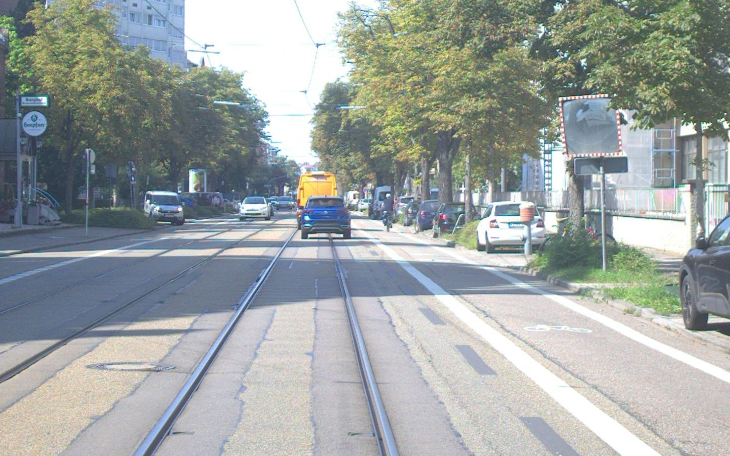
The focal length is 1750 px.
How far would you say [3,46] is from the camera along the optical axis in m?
74.4

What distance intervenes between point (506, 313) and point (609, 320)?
1.42 metres

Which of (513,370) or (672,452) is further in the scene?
(513,370)

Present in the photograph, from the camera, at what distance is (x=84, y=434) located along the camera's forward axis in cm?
1142

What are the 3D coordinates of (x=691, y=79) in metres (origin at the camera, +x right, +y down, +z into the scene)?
(4.58, -2.06, 24.51)

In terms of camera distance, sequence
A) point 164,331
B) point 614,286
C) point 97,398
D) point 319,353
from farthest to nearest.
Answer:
point 614,286
point 164,331
point 319,353
point 97,398

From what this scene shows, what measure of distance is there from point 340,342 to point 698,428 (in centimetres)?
692

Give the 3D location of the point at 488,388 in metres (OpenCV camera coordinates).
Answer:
(1.02, 1.31, 14.38)

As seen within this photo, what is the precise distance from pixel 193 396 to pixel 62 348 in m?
4.16

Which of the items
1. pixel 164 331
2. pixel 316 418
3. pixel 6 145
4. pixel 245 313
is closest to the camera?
pixel 316 418

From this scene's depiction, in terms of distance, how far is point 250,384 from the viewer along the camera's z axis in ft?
47.4

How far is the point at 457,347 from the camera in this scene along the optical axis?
59.8 feet

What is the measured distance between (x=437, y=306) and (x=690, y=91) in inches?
184

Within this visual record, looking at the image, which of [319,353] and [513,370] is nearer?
[513,370]

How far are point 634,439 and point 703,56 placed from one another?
13.7 meters

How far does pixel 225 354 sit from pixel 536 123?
129 ft

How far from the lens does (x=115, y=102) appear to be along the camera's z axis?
79684 mm

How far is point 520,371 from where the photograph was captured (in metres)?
15.9

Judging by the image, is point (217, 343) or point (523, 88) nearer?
point (217, 343)

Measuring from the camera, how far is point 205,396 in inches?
543

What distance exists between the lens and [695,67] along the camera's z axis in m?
24.4

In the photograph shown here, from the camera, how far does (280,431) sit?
11.6 metres

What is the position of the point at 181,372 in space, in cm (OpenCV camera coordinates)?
(-161, 126, 1536)
